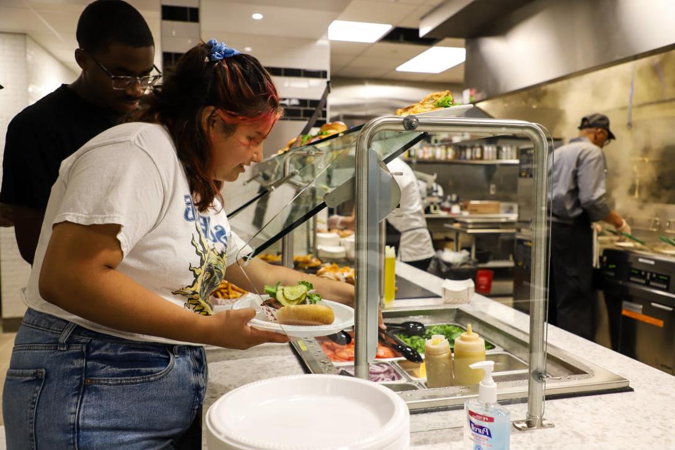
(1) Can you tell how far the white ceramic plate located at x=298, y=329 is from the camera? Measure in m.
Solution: 1.44
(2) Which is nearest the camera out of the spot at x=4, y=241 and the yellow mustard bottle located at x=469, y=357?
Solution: yellow mustard bottle located at x=469, y=357
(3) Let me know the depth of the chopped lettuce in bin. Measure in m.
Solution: 2.14
